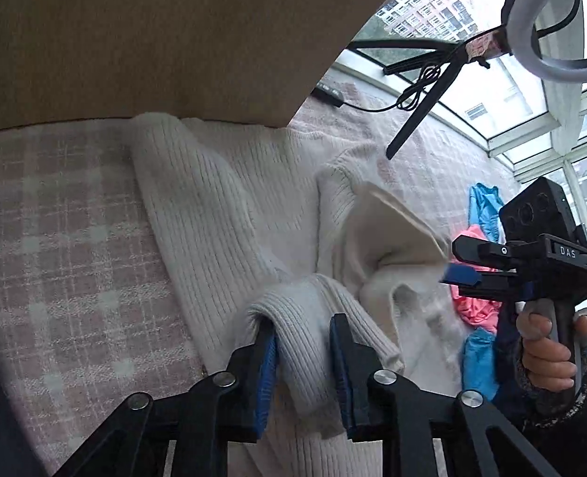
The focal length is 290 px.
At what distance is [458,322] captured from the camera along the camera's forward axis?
0.340 m

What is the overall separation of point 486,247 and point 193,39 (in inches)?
9.87

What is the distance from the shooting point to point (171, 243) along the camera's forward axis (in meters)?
0.176

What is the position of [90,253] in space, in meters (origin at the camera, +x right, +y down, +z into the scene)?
(-0.133, 0.008, 0.154)

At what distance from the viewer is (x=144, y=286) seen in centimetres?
17.0

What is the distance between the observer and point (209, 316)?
170 millimetres

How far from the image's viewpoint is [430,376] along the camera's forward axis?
0.945ft

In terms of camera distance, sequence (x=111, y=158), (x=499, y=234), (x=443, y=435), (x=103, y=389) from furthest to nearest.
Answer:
(x=499, y=234) > (x=111, y=158) > (x=103, y=389) > (x=443, y=435)

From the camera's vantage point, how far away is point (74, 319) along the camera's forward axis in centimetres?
13.7

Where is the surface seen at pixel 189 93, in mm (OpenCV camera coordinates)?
(-80, -111, 190)

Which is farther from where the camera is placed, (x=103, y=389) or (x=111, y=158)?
(x=111, y=158)

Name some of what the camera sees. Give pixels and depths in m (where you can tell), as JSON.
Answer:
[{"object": "ring light", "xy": [582, 9]}, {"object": "cream ribbed sweater", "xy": [225, 192]}, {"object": "pink checked cover", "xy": [65, 267], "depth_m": 0.142}]

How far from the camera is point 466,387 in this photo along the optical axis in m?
0.302

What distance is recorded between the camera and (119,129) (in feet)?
0.598

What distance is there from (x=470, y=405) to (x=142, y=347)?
6.99 inches

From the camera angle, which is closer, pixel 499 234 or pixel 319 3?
pixel 319 3

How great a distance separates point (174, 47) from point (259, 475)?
29.7 cm

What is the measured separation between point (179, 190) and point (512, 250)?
0.251 meters
